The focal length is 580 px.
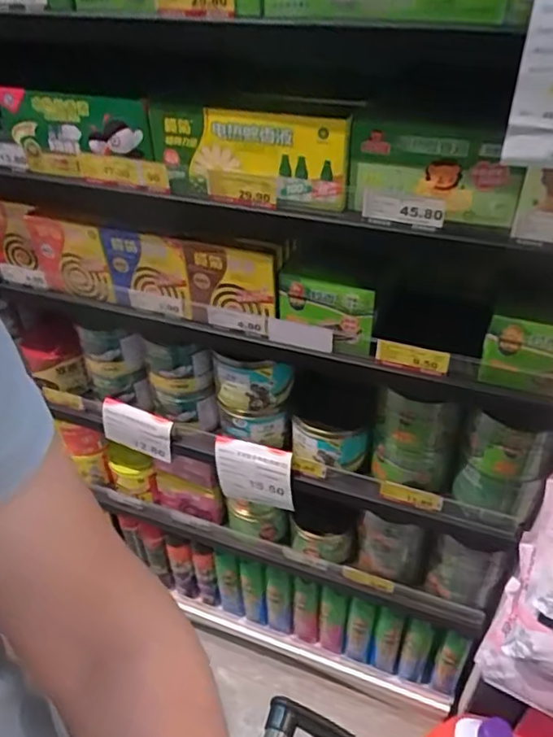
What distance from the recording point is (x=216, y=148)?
720 mm

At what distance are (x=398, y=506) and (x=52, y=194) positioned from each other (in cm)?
73.8

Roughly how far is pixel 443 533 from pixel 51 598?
0.782 meters

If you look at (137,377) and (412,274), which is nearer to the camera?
(412,274)

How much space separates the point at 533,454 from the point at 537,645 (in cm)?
27.9

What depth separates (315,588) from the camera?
128.8cm

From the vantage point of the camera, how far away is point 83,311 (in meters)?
1.014

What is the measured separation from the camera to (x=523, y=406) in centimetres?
75.9

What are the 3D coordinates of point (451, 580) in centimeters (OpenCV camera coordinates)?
(32.3, 39.0, 106.5)

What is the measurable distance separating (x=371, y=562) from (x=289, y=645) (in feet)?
1.600

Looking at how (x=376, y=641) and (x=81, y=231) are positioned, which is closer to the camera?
(x=81, y=231)

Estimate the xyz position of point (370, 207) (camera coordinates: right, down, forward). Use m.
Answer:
(0.110, -0.190, 0.679)

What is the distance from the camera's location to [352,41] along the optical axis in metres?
0.575

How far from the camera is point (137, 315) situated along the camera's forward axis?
95.2 cm

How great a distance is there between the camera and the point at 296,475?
102.8cm

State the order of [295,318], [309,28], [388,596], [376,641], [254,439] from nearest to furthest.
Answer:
[309,28] → [295,318] → [254,439] → [388,596] → [376,641]

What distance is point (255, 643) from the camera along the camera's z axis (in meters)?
1.520

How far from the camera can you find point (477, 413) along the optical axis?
806 mm

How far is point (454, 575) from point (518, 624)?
21.2cm

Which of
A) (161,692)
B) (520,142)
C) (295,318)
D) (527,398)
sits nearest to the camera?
(161,692)

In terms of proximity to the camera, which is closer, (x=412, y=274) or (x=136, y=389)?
(x=412, y=274)

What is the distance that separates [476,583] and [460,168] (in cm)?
74.8

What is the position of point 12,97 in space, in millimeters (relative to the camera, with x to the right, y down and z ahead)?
(-358, -368, 785)
